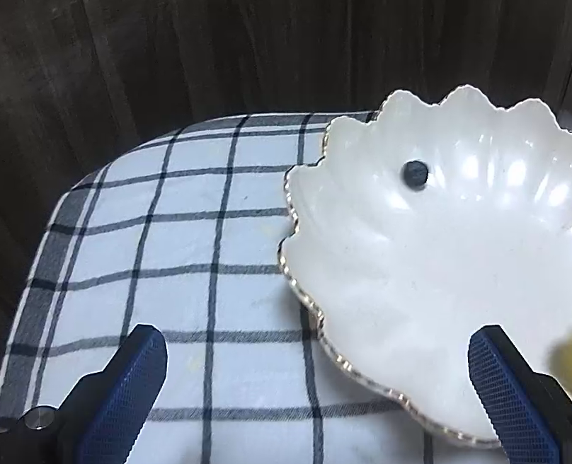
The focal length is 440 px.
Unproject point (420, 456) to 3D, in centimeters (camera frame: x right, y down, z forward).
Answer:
(7.3, 12.6, 21.1)

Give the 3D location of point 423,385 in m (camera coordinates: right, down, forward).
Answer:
(0.076, 0.087, 0.225)

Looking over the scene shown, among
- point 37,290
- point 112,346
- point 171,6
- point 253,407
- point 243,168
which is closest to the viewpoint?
point 253,407

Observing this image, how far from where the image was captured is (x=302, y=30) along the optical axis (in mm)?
633

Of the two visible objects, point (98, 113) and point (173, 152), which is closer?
point (173, 152)

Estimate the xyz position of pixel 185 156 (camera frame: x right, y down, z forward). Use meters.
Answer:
(-0.094, -0.069, 0.395)

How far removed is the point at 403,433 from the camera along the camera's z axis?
0.728ft

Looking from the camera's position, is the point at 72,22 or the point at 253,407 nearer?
the point at 253,407

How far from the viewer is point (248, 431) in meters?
0.230

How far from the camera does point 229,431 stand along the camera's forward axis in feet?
0.753

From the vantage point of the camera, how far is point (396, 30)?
63.9cm

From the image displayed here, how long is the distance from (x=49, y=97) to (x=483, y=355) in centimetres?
48.3

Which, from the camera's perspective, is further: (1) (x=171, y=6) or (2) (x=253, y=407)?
(1) (x=171, y=6)

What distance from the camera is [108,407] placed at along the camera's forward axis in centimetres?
7.6

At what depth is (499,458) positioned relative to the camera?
0.202 metres

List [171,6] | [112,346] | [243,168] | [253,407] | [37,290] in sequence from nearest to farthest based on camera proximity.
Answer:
[253,407]
[112,346]
[37,290]
[243,168]
[171,6]

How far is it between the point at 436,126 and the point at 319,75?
434 millimetres

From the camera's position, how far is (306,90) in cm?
71.9

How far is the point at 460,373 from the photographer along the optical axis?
0.233m

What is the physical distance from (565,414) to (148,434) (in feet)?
0.741

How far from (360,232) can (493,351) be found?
0.213 metres

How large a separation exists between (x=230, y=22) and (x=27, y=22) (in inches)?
10.81

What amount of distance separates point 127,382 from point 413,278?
0.766 feet
